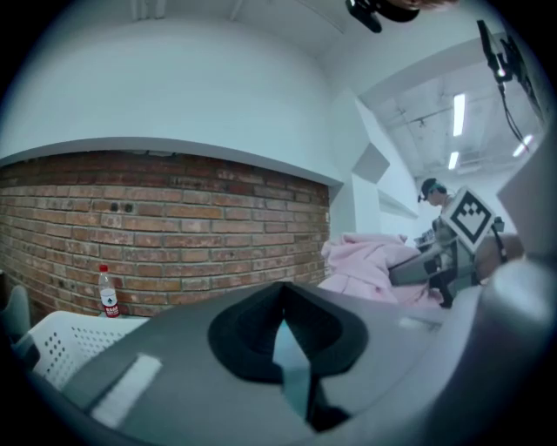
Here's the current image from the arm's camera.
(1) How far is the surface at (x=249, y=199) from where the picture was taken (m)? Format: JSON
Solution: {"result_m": 0.596}
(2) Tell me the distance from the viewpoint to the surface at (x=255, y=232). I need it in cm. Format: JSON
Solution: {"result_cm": 59.9}
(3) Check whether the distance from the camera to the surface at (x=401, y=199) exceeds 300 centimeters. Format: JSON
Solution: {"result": false}
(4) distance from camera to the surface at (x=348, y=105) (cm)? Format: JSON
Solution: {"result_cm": 69.0}
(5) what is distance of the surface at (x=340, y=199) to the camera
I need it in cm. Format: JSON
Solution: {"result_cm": 80.0}
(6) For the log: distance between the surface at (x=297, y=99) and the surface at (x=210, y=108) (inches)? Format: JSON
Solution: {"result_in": 21.2}
